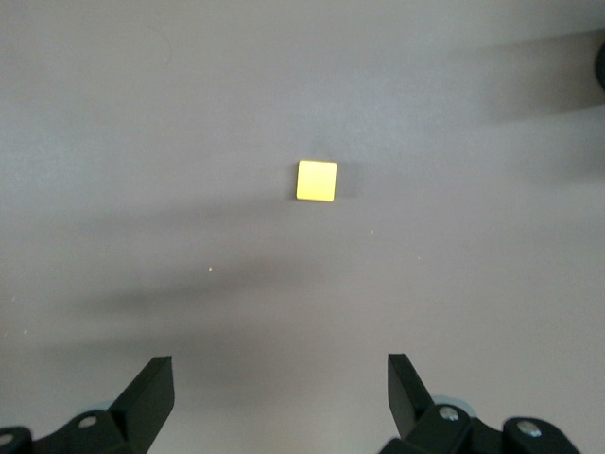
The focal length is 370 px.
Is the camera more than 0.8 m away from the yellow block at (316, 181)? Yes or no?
no
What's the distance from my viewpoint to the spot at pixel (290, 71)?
49.4 cm
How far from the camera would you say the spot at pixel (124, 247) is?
54.4 cm
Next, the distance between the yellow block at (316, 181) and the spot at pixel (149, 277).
29.3 cm
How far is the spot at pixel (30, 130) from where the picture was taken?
51.5 cm
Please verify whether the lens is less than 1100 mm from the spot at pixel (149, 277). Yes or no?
yes
